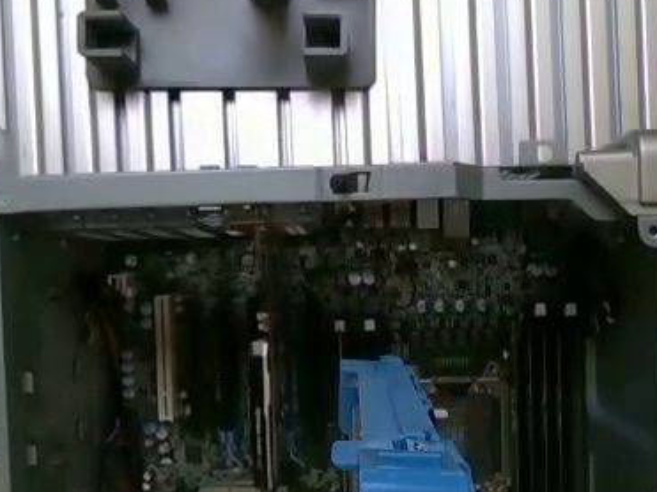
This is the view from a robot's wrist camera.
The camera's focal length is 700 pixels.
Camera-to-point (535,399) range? About 487 mm
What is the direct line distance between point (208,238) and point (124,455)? About 164 mm
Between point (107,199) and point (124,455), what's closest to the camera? Point (107,199)
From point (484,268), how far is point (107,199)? About 266 mm
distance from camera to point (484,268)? About 494 mm
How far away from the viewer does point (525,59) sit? About 524 mm
